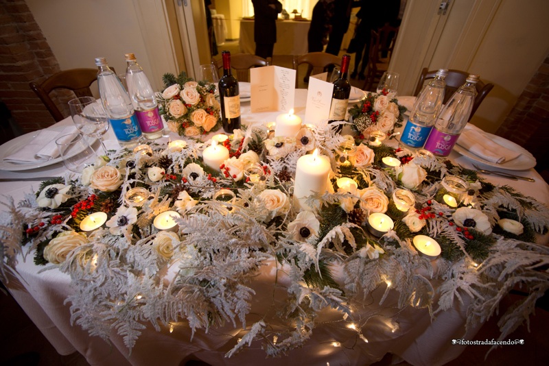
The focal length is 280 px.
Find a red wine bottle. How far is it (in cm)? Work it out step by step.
Location: (229, 96)
Endpoints: (226, 51), (231, 133)
Span in pixels = √((231 − 226)² + (133 − 51)²) = 82 px
Physical span ≈ 27.8 cm
Depth = focal length × physical span ÷ span in pixels = 280 × 27.8 ÷ 82 = 94.9 cm
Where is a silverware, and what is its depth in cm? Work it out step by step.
Location: (503, 174)
Endpoints: (473, 166), (534, 181)
Span in pixels = √((534 − 473)² + (181 − 166)²) = 63 px
Physical span ≈ 19.5 cm
Depth = focal length × physical span ÷ span in pixels = 280 × 19.5 ÷ 63 = 86.7 cm
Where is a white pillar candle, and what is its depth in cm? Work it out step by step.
Location: (311, 177)
Endpoints: (301, 208), (317, 149)
Span in pixels = √((317 − 301)² + (208 − 149)²) = 61 px
Physical span ≈ 13.8 cm
Depth = focal length × physical span ÷ span in pixels = 280 × 13.8 ÷ 61 = 63.3 cm
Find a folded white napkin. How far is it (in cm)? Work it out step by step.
Location: (42, 147)
Endpoints: (5, 161), (76, 129)
Span in pixels = √((76 − 5)² + (161 − 129)²) = 78 px
Physical span ≈ 24.3 cm
Depth = focal length × physical span ÷ span in pixels = 280 × 24.3 ÷ 78 = 87.2 cm
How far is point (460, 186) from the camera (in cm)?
74.3
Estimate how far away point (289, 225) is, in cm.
64.8
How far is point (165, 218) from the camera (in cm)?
68.0
